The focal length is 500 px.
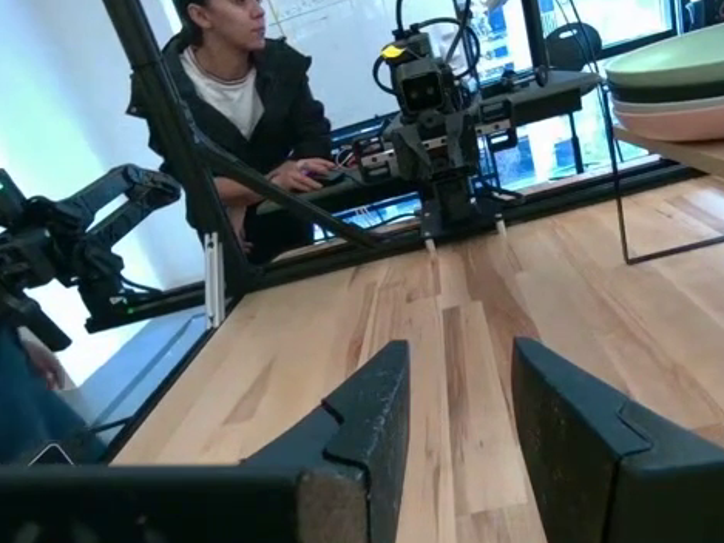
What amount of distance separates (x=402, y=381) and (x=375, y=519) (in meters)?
0.025

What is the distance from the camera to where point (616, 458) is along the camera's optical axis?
0.189ft

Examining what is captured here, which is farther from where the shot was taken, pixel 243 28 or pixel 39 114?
pixel 39 114

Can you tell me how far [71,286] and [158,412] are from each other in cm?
41.4

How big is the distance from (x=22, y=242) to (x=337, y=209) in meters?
0.581

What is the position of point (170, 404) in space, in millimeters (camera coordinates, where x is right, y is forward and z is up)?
(-201, 552, -142)

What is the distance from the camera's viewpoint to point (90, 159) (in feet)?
9.842

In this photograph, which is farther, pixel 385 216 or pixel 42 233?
pixel 385 216

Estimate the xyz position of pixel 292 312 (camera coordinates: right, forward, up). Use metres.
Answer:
(-0.091, 0.685, -0.055)

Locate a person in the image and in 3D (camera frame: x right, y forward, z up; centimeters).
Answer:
[227,102], at (-31.5, 122.9, 40.1)

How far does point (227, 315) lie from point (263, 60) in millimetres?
795

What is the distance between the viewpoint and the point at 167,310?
34.02 inches

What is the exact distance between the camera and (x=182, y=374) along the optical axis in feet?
2.016

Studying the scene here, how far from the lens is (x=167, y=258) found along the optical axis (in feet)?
10.512

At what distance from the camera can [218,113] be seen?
4.022 feet

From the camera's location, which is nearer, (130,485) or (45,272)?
(130,485)

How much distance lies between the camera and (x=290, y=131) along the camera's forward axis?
1334 mm

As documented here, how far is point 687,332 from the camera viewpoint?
372 millimetres
